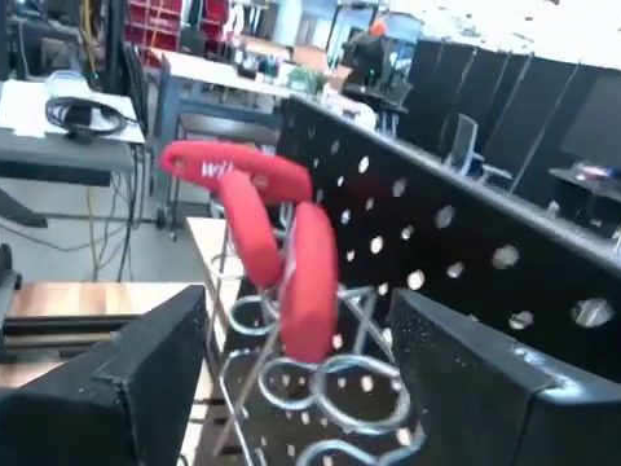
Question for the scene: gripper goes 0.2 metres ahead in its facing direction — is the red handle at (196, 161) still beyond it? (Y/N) N.
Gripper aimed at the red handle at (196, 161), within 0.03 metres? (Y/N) N.
